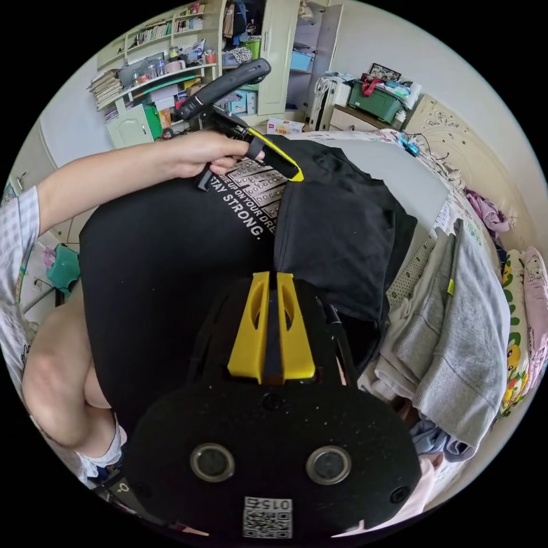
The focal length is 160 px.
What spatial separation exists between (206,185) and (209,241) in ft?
0.426

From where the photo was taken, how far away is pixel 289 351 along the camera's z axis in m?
0.065

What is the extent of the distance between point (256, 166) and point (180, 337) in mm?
383

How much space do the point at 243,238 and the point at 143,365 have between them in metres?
0.233

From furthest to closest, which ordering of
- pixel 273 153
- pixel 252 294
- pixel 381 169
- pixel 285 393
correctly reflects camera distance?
1. pixel 381 169
2. pixel 273 153
3. pixel 252 294
4. pixel 285 393

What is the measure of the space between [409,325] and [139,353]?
374mm

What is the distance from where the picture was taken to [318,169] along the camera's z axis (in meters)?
0.341

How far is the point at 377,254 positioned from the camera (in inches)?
9.21

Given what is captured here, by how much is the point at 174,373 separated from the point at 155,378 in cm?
3.0

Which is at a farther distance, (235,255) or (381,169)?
(381,169)

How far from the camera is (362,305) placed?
197mm

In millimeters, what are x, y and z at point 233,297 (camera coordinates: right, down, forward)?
(-24, 11, 92)

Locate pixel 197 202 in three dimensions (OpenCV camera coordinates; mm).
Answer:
(-141, -139, 257)

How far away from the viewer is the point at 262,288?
0.104 m

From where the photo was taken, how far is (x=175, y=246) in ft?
0.712

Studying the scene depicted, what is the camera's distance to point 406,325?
18.0 cm

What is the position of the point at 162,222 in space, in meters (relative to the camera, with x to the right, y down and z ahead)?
(-0.194, -0.097, 0.230)

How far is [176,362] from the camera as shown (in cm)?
16.1

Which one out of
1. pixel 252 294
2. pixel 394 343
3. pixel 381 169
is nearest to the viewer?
pixel 252 294

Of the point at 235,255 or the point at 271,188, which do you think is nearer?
the point at 235,255

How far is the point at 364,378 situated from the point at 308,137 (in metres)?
0.790

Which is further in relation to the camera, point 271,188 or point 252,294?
point 271,188

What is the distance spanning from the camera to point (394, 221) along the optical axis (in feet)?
0.915
